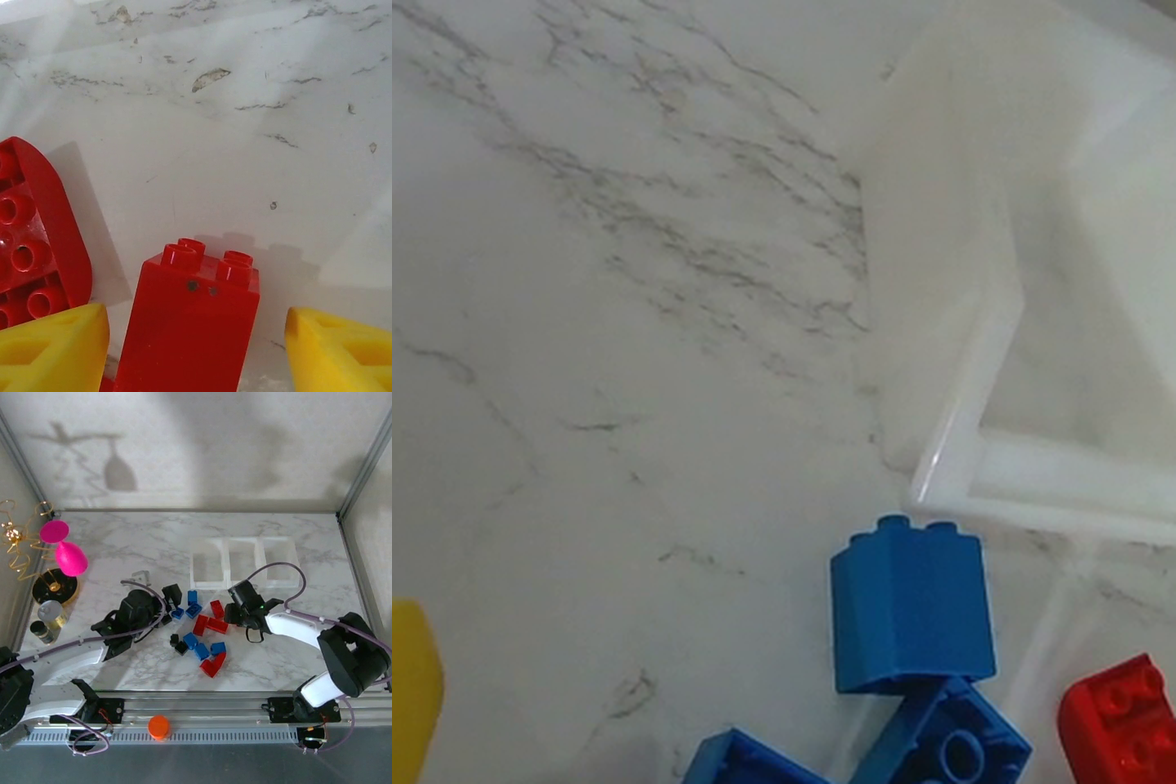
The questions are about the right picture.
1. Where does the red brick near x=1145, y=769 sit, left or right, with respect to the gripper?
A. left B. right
B
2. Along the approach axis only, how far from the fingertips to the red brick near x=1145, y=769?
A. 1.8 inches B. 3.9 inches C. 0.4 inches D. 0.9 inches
B
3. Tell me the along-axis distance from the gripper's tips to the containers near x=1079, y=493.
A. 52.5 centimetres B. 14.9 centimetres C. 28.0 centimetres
B
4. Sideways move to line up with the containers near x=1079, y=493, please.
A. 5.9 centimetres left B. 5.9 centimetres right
B
